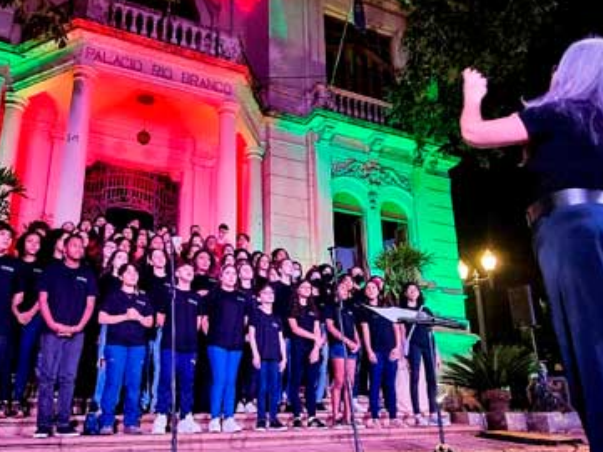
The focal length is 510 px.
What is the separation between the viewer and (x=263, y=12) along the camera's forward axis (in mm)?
15365

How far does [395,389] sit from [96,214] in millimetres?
8538

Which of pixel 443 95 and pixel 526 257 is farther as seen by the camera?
pixel 526 257

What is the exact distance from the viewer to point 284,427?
6.35 m

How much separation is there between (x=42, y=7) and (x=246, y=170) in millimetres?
6453

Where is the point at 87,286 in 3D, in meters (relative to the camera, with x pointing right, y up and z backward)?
(-2.42, -0.68, -5.68)

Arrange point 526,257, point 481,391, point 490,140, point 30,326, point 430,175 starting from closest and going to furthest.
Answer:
point 490,140 → point 30,326 → point 481,391 → point 430,175 → point 526,257

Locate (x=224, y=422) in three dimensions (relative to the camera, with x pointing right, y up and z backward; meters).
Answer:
(-0.92, -2.33, -5.97)

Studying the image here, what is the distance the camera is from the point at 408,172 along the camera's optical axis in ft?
51.8

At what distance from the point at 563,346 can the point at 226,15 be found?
1524 cm

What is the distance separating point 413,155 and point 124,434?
12677 mm

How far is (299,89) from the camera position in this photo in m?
14.7

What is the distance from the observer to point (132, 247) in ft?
24.7

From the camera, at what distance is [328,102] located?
47.4 ft

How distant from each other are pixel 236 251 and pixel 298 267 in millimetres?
1256

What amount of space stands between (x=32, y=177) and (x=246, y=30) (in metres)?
7.74

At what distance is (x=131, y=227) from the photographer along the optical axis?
314 inches

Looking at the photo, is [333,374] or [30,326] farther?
[333,374]

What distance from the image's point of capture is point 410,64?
1297 cm

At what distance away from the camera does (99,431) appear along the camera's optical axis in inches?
206

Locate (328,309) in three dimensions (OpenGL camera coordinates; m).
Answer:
(0.39, -1.25, -7.68)

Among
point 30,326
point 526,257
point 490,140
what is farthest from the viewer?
point 526,257

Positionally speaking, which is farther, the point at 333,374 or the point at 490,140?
the point at 333,374
